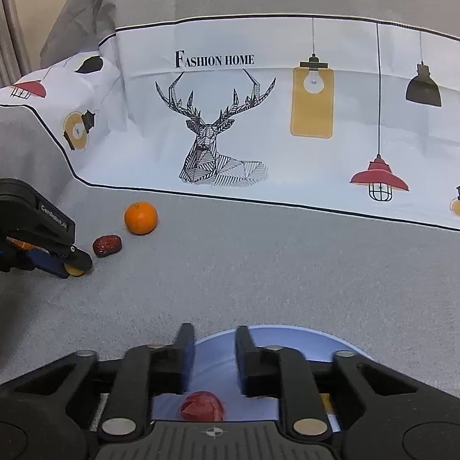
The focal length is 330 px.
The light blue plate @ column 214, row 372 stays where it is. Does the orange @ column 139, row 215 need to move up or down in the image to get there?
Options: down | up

down

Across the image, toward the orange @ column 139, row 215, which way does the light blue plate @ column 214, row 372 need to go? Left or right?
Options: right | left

left

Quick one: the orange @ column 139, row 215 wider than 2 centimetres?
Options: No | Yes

Yes

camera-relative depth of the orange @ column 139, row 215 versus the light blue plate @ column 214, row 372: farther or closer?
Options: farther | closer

farther

